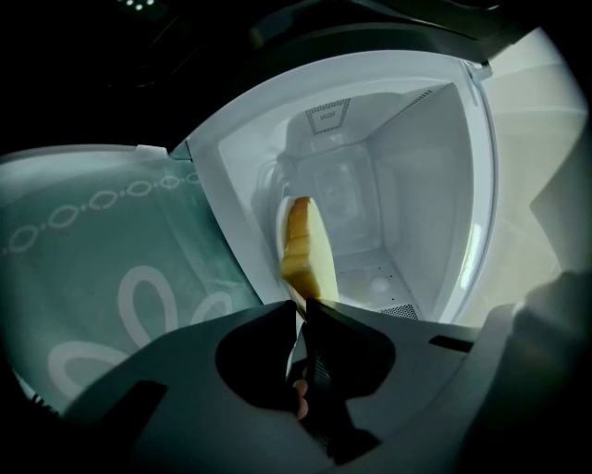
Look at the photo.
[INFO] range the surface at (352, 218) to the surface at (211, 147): 11.5 inches
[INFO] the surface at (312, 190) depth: 11.5 inches
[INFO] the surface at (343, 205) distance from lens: 11.8 inches
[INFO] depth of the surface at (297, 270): 3.7 inches
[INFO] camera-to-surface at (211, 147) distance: 3.4 inches
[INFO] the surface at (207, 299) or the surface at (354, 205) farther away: the surface at (354, 205)
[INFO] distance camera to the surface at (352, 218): 12.0 inches
